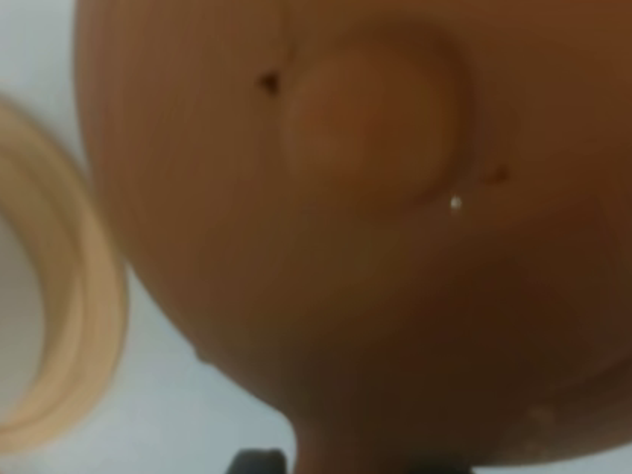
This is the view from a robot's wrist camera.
Relative to the camera, is pixel (423, 310) nearer than pixel (53, 278)? Yes.
I need to know if pixel (483, 192) is closer than 5 cm to the camera. No.
What's the camera depth reading for pixel (450, 467) in centimetres? About 10.5 cm.
